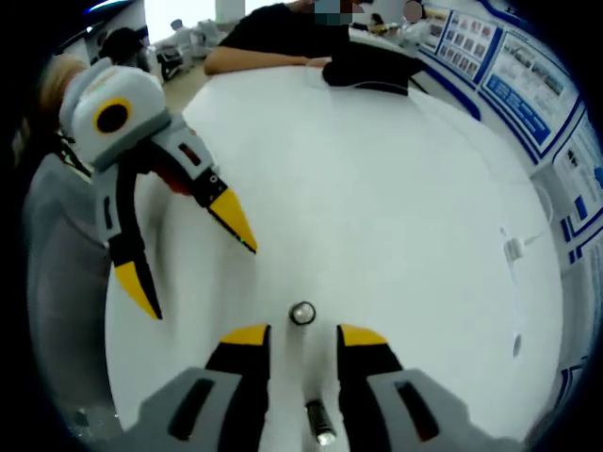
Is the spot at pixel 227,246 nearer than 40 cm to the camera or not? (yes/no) Yes.
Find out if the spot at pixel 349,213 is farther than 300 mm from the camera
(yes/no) No.
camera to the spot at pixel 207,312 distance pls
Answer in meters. Approximately 0.15 m.
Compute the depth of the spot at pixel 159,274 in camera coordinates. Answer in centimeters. Approximately 16 cm.
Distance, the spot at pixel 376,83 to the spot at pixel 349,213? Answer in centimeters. Approximately 38 cm.
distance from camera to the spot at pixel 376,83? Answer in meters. Approximately 0.35 m.
